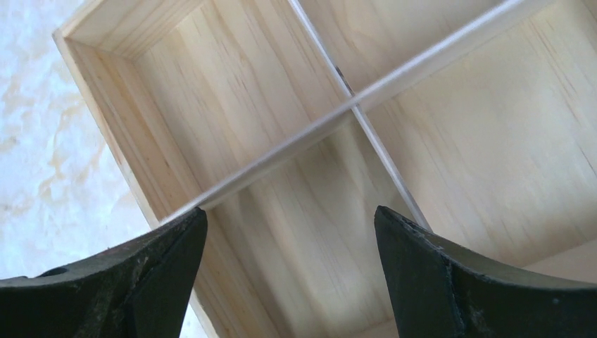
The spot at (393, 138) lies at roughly 6.1 in from the camera.
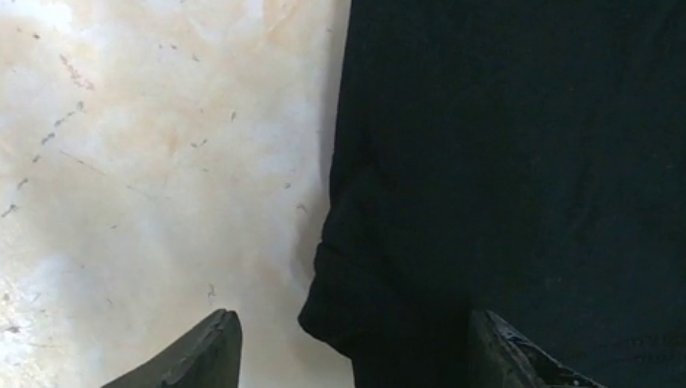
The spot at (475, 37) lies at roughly 6.2 in from the camera.
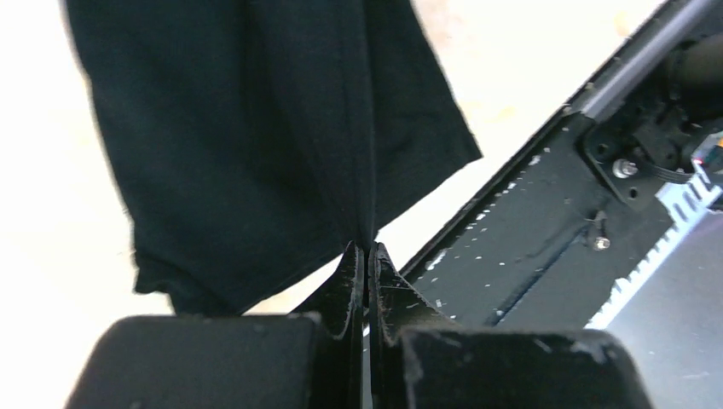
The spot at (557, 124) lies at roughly 9.9 in from the camera.
